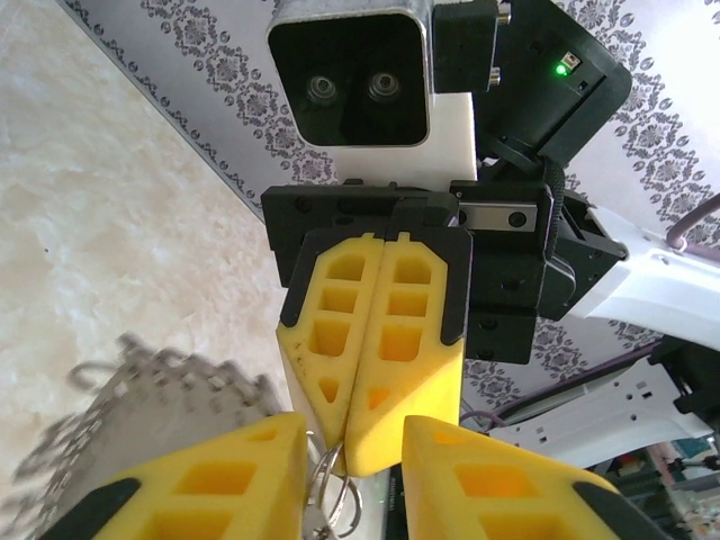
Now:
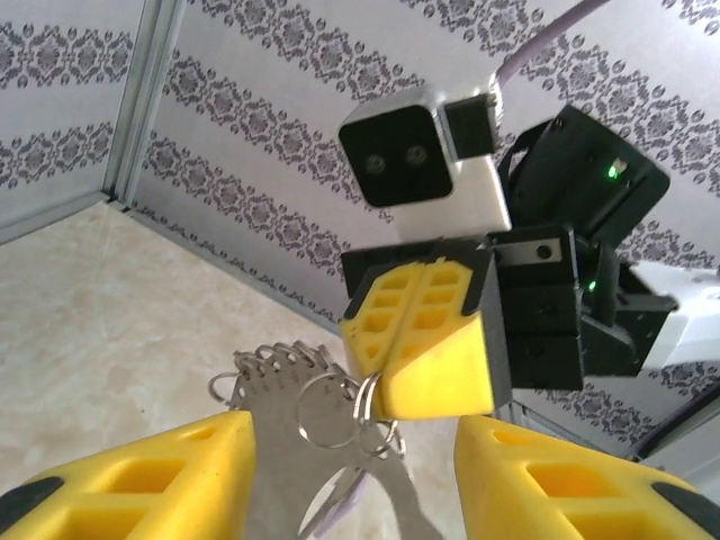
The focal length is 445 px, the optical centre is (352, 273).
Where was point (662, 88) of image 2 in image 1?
[670, 102]
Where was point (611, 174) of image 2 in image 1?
moved
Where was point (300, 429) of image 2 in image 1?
moved
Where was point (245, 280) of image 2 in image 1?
[188, 140]
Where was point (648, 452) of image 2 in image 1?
[507, 417]
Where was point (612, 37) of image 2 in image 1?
[657, 31]
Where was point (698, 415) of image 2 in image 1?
[557, 396]
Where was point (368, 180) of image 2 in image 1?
moved
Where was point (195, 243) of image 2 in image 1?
[133, 74]
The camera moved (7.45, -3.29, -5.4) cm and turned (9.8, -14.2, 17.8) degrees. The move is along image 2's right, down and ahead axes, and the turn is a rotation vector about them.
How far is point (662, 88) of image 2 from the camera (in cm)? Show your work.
Same point in image 1: (670, 102)
Lens distortion: small
Without the rotation = (670, 102) rotated by (-9.8, 14.2, -17.8) degrees = (765, 39)
Parallax in x = 765 - 662 = 103 px
Pixels from centre = 765 - 352 = 413 px
Depth = (focal length × move right - pixels from centre × move ahead) / parallax = (445 × 7.45 - 413 × (-5.4)) / 103 = (3315.25 - (-2230.2)) / 103 = 5545.45 / 103 = 53.8 cm
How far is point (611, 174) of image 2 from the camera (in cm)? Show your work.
Same point in image 1: it moved, so can't triangulate
Depth by eye ≈ 22.2 cm
